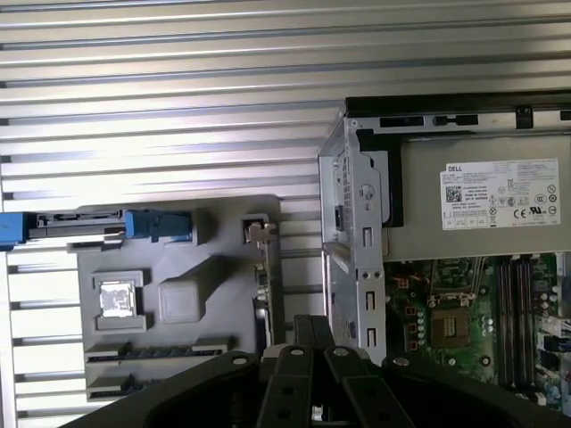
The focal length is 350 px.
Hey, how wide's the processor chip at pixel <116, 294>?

Approximately 3.5cm.

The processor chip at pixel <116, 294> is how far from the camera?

Close to 36.2cm.

